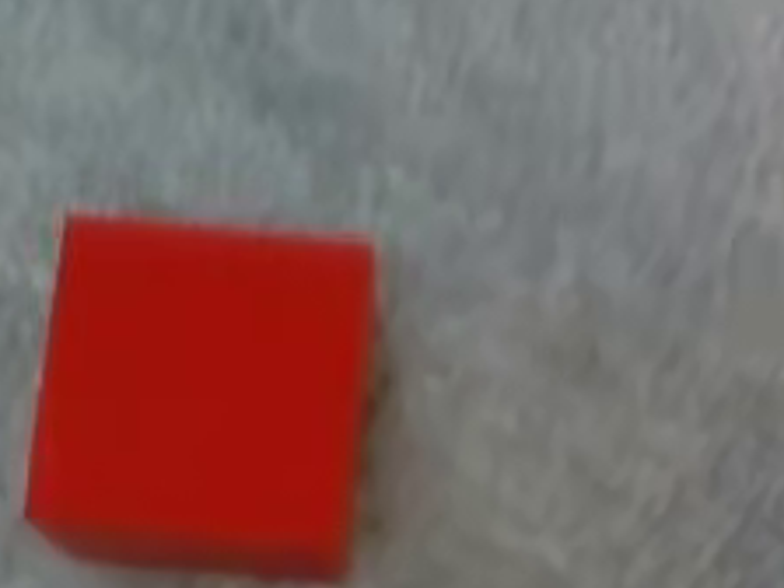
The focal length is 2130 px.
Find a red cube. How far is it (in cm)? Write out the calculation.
Position in the image: (211, 344)
Edges: (45, 383), (362, 413)
Span in pixels = sqrt((362 - 45)^2 + (413 - 383)^2) = 318 px
Real span ≈ 3.8 cm
Distance from the camera = focal length * real span / span in pixels = 2130 * 3.8 / 318 = 25.5 cm
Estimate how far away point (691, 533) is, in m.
0.278
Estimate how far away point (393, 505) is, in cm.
28.3
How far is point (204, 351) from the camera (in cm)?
25.5
